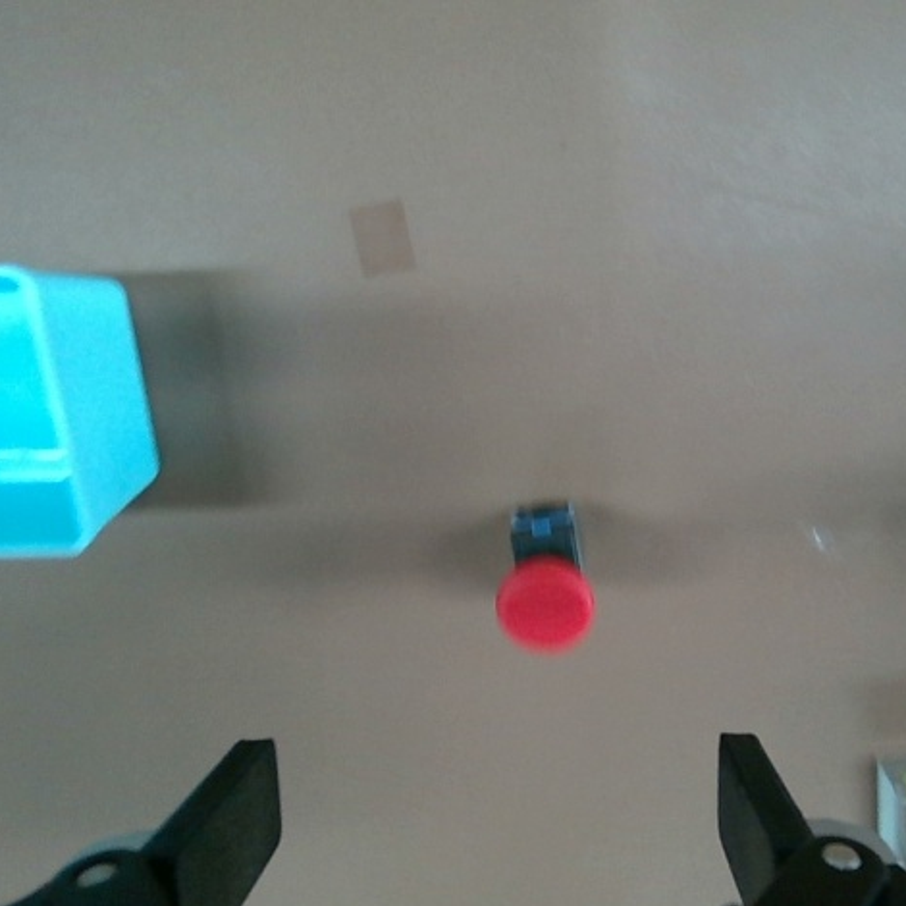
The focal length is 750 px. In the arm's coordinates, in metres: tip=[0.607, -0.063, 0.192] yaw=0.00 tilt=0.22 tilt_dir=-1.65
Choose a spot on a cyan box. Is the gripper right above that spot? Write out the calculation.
Cyan box: pixel (39, 432)
Where the gripper would land: (533, 475)
Offset right in the picture ≈ -0.230 m
Offset up in the picture ≈ 0.026 m
Picture right, in the arm's axes = (cos(yaw), sin(yaw)) = (cos(0.00), sin(0.00)) = (1.000, 0.000)
Picture up, in the arm's axes = (-sin(yaw), cos(yaw)) = (0.000, 1.000)
Move = offset right × picture right + offset up × picture up = -0.230 × (1.000, 0.000) + 0.026 × (0.000, 1.000) = (-0.230, 0.026) m
Goal = tip + move = (0.607, -0.063) + (-0.230, 0.026) = (0.377, -0.037) m
Length of the move = √((-0.230)² + 0.026²) = 0.231 m
Lined up (within 0.02 m)? 0.231 ≥ 0.02, so no
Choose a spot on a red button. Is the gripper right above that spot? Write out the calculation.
Red button: pixel (546, 598)
Where the gripper would land: (533, 475)
Offset right in the picture ≈ 0.007 m
Offset up in the picture ≈ -0.027 m
Picture right, in the arm's axes = (cos(yaw), sin(yaw)) = (cos(0.00), sin(0.00)) = (1.000, 0.000)
Picture up, in the arm's axes = (-sin(yaw), cos(yaw)) = (0.000, 1.000)
Move = offset right × picture right + offset up × picture up = 0.007 × (1.000, 0.000) + (-0.027) × (0.000, 1.000) = (0.007, -0.027) m
Goal = tip + move = (0.607, -0.063) + (0.007, -0.027) = (0.614, -0.090) m
Length of the move = √(0.007² + (-0.027)²) = 0.028 m
Lined up (within 0.02 m)? 0.028 ≥ 0.02, so no
